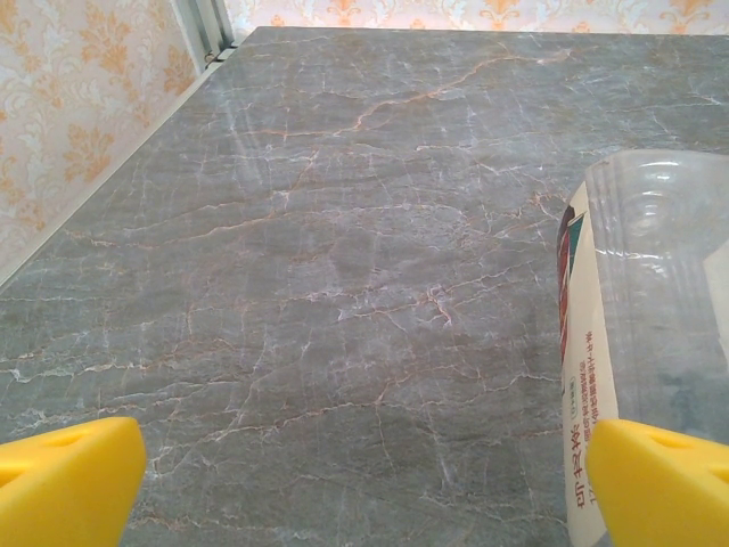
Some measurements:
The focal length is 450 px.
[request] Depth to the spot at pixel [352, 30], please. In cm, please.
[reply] 41.1 centimeters.
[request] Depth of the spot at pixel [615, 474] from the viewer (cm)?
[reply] 8.7 centimeters.
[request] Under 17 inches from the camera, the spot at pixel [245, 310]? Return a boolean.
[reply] True
